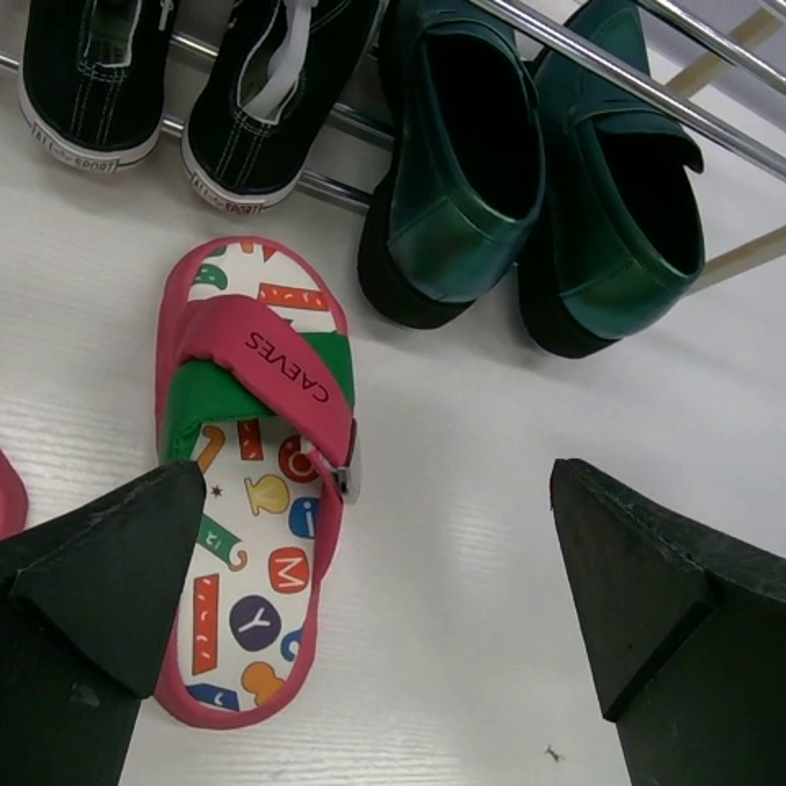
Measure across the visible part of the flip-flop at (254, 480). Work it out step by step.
Actual size ≈ 25.0 cm
Edges: (251, 725), (258, 238)
Apparent size = √((258 - 251)² + (725 - 238)²) = 487 px
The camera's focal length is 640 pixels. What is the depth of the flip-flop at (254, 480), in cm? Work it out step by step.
Distance from the camera = focal length · actual size / apparent size = 640 · 25.0 / 487 = 32.9 cm
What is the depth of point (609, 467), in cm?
48.1
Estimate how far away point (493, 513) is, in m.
0.43
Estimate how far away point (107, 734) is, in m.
0.10
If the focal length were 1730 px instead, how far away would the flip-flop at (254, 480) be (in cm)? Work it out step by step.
Distance from the camera = focal length · actual size / apparent size = 1730 · 25.0 / 487 = 88.8 cm
